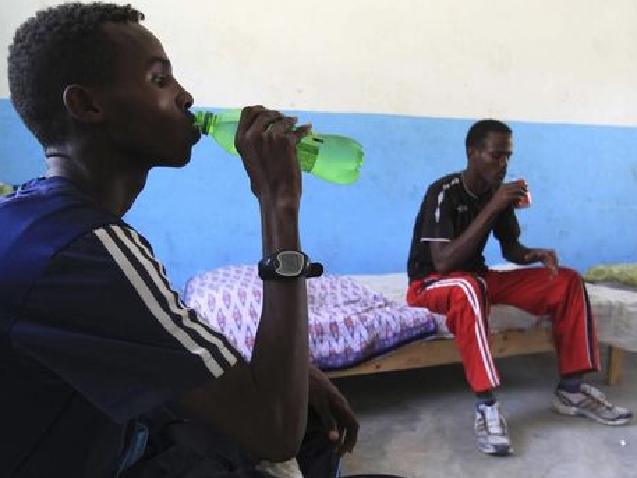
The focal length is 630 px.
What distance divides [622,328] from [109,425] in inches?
94.8

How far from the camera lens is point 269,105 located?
10.7ft

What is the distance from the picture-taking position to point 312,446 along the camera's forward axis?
3.59ft

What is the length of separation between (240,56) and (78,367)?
277 centimetres

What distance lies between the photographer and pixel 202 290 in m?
2.36

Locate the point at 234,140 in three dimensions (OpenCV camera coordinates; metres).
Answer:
(-0.12, -0.14, 0.90)

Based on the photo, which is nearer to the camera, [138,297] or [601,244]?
[138,297]

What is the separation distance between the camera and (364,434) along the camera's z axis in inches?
85.2

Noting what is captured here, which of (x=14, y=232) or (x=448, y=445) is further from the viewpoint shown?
(x=448, y=445)

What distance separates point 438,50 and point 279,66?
0.93m

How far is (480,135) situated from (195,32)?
151 cm

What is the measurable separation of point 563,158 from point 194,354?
12.2 ft

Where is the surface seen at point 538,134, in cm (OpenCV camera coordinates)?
(131, -62, 384)

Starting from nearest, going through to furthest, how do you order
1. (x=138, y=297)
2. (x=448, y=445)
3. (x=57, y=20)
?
(x=138, y=297), (x=57, y=20), (x=448, y=445)

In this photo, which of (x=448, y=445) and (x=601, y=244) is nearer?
(x=448, y=445)

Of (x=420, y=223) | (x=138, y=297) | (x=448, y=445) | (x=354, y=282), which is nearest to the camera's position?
(x=138, y=297)

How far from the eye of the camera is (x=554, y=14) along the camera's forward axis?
3824 mm

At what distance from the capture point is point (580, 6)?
389 cm

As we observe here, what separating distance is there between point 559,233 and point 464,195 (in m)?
1.82

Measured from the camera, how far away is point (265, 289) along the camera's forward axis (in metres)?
0.79

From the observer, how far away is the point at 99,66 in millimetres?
799

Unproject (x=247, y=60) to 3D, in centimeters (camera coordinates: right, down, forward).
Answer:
(-36, -89, 318)

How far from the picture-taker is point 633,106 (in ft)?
13.5
